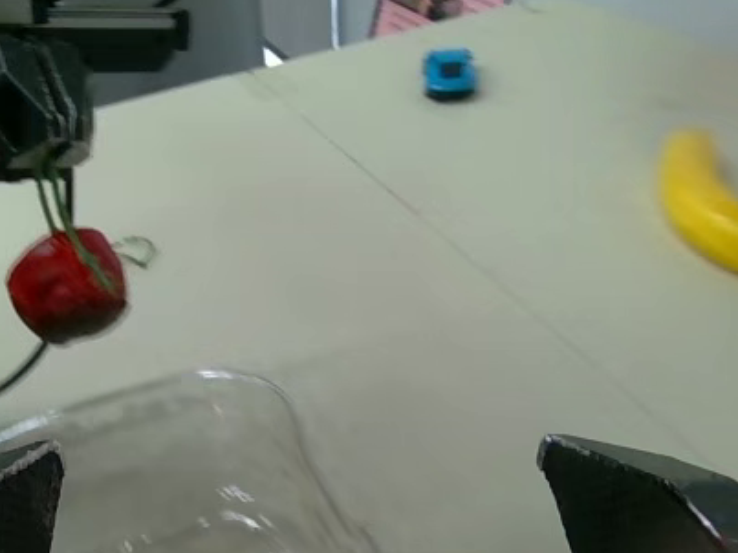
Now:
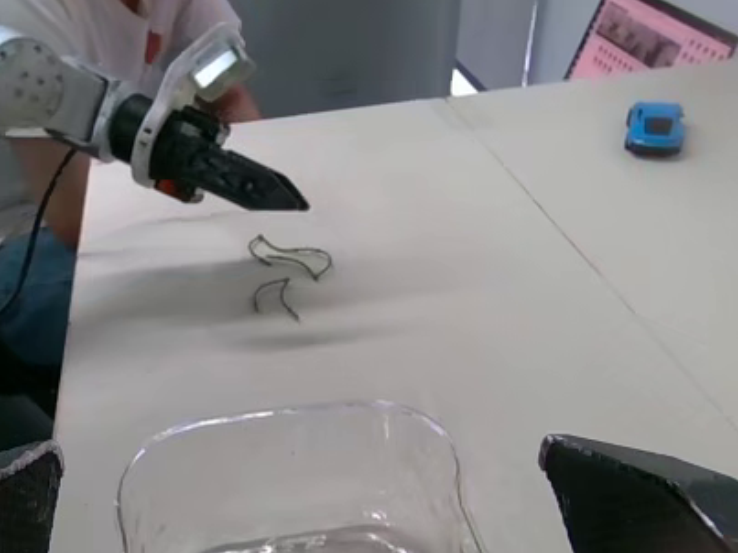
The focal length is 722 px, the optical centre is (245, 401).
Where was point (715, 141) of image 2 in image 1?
[503, 79]
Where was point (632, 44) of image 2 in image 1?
[419, 4]
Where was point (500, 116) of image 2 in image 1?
[306, 82]
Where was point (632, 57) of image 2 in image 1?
[420, 16]
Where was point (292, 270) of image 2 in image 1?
hidden
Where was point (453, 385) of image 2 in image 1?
[292, 346]
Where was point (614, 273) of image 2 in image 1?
[431, 213]
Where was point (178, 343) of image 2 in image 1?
[4, 355]
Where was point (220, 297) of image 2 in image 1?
hidden
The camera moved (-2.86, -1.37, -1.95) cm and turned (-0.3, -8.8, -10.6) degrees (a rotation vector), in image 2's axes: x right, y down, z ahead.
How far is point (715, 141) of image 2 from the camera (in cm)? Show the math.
Match in image 1: (503, 79)
Lens distortion: small
Without the rotation = (503, 79) rotated by (0.3, 8.8, 10.6) degrees = (698, 117)
Disparity in y = 117 − 141 = -24 px
Pixels from centre = 117 − 401 = -284 px
Depth = (focal length × move down − pixels from centre × move ahead) / disparity = (722 × (-1.37) − (-284) × (-1.95)) / (-24) = (-989.14 − 553.8) / (-24) = -1542.94 / (-24) = 64.3 cm
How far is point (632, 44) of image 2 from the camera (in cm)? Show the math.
Match in image 1: (419, 4)
Lens distortion: small
Without the rotation = (419, 4) rotated by (0.3, 8.8, 10.6) degrees = (619, 27)
Disparity in y = 27 − 44 = -17 px
Pixels from centre = 27 − 401 = -374 px
Depth = (focal length × move down − pixels from centre × move ahead) / disparity = (722 × (-1.37) − (-374) × (-1.95)) / (-17) = (-989.14 − 729.3) / (-17) = -1718.44 / (-17) = 101.1 cm
